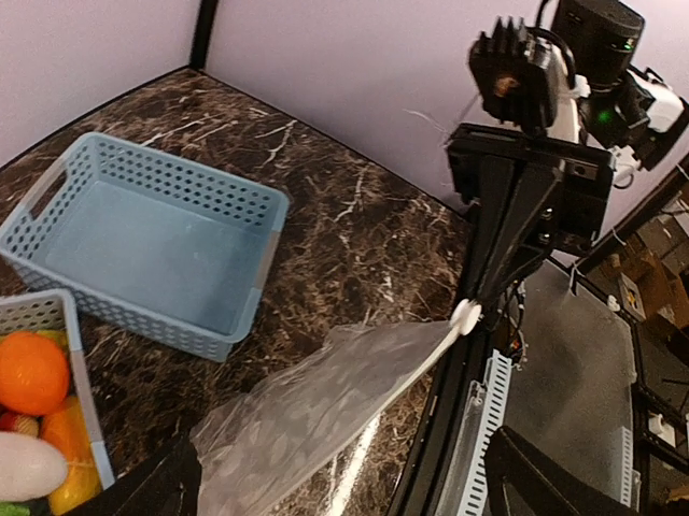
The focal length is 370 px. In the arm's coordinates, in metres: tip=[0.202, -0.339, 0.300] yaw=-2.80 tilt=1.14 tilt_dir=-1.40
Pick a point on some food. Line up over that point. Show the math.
Food: pixel (34, 368)
Where the gripper would land: (238, 492)
Offset right in the picture: about -0.185 m
Offset up in the picture: about 0.053 m
Picture right, in the arm's axes = (cos(yaw), sin(yaw)) = (cos(-2.80), sin(-2.80)) = (-0.942, -0.335)
Picture up, in the arm's axes = (-sin(yaw), cos(yaw)) = (0.335, -0.942)
Move = offset right * picture right + offset up * picture up = -0.185 * (-0.942, -0.335) + 0.053 * (0.335, -0.942) = (0.192, 0.012) m
Target = tip + move = (0.202, -0.339) + (0.192, 0.012) = (0.394, -0.327) m
Distance to move = sqrt(0.192^2 + 0.012^2) = 0.192 m
Already lined up (within 0.02 m)? 0.192 >= 0.02, so no
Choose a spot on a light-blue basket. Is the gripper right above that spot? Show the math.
Light-blue basket: pixel (158, 241)
Where the gripper would land: (238, 492)
Offset right in the picture: about -0.142 m
Offset up in the picture: about 0.276 m
Picture right, in the arm's axes = (cos(yaw), sin(yaw)) = (cos(-2.80), sin(-2.80)) = (-0.942, -0.335)
Picture up, in the arm's axes = (-sin(yaw), cos(yaw)) = (0.335, -0.942)
Move = offset right * picture right + offset up * picture up = -0.142 * (-0.942, -0.335) + 0.276 * (0.335, -0.942) = (0.226, -0.212) m
Target = tip + move = (0.202, -0.339) + (0.226, -0.212) = (0.428, -0.551) m
Distance to move = sqrt(0.226^2 + (-0.212)^2) = 0.310 m
Lined up (within 0.02 m)? 0.310 >= 0.02, so no
